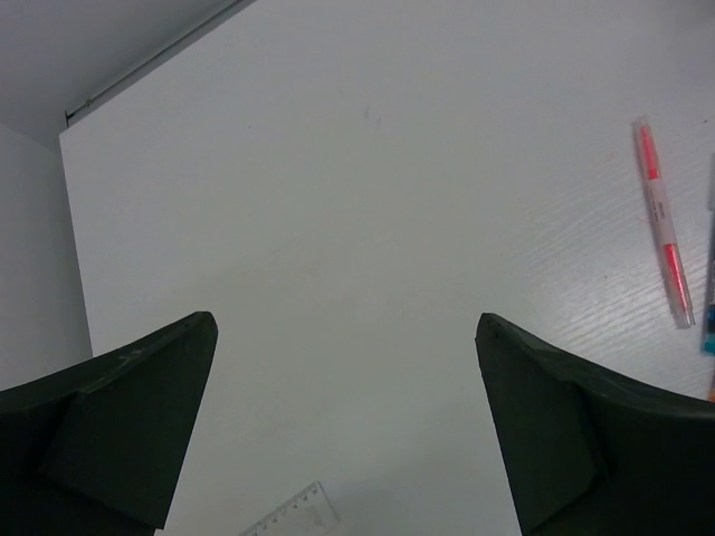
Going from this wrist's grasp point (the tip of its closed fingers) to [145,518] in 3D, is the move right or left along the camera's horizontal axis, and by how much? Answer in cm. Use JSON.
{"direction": "left", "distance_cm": 4.6}

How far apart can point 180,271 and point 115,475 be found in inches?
14.06

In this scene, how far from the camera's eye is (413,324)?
1.102ft

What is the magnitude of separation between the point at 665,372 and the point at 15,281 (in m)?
0.630

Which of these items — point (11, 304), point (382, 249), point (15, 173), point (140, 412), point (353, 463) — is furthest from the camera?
point (15, 173)

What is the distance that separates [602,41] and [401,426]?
34.0 cm

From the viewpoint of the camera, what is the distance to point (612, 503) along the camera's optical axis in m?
0.071

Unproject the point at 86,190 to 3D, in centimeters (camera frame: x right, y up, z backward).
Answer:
(-31.5, 9.6, -49.8)

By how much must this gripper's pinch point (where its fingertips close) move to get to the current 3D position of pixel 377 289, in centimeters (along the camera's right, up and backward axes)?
(1.9, 0.4, -20.3)

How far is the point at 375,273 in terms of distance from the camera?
357mm

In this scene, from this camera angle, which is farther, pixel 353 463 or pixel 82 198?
pixel 82 198

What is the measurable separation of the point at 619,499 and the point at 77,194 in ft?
1.911

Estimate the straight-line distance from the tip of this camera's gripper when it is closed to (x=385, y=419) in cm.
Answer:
19.8

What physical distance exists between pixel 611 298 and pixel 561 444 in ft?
0.807

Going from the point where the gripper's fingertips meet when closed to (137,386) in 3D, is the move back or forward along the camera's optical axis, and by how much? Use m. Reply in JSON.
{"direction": "back", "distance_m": 0.050}

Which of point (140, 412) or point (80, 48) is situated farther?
point (80, 48)

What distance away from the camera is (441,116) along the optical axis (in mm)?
375

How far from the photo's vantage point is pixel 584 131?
0.331m

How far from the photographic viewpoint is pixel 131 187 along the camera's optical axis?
47.6cm

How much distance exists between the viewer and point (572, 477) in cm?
8.3

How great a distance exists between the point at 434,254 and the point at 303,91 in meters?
0.221

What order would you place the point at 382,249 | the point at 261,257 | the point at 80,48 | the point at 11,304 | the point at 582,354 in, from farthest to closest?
the point at 80,48 > the point at 11,304 > the point at 261,257 > the point at 382,249 > the point at 582,354

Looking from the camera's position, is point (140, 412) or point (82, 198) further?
point (82, 198)

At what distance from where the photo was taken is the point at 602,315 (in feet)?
0.966

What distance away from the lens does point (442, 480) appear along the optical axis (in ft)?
0.985

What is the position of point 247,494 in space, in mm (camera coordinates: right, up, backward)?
(-89, -174, -343)

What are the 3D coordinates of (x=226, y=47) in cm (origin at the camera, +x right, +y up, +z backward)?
(-15.1, 25.4, -48.6)
